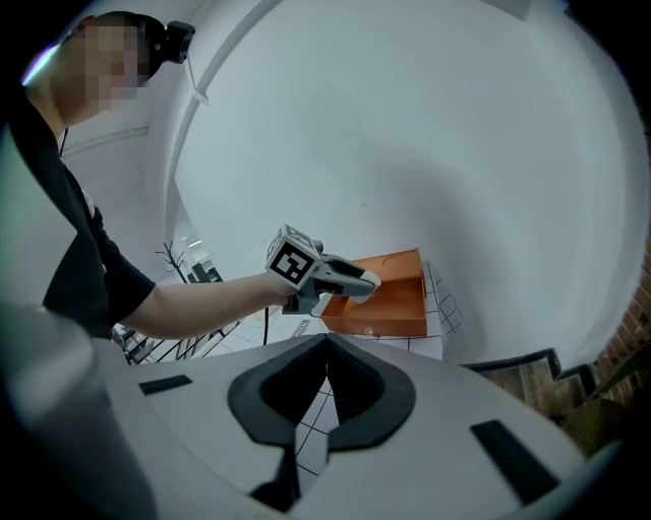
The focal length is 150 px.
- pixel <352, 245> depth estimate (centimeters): 57.3
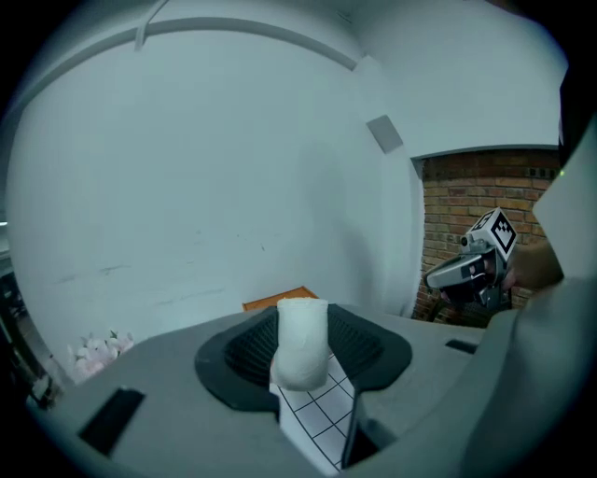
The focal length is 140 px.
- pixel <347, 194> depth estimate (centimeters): 64.9
